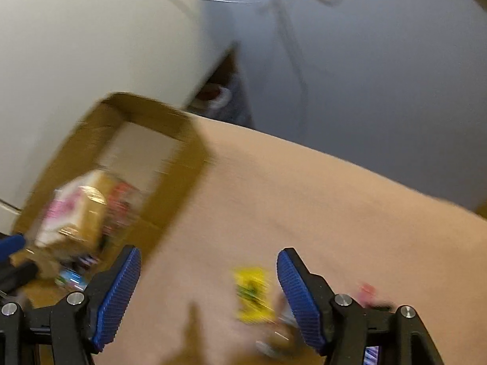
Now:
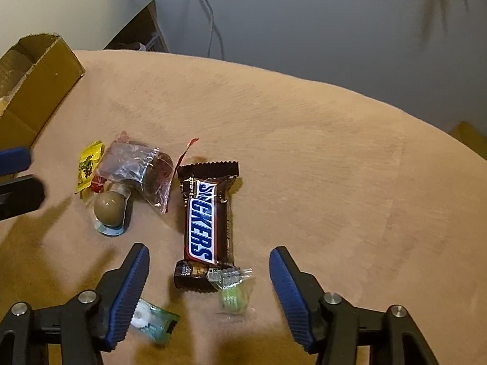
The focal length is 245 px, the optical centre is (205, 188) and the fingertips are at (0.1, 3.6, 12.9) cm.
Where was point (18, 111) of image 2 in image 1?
[150, 214]
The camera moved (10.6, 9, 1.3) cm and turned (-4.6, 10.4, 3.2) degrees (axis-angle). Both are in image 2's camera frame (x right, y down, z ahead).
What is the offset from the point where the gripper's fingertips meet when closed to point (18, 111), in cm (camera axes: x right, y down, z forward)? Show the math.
In image 1: (150, 214)
Lens distortion: too large to triangulate
Estimated depth ≈ 18.5 cm
Right of the camera ≈ -19.1 cm
Down from the camera ≈ -7.8 cm
From the fingertips = (right, down, depth) − fingertips = (-19.1, -7.8, 18.5) − (0.1, 3.6, 12.9) = (-19.2, -11.4, 5.6) cm
Between the fingers? no
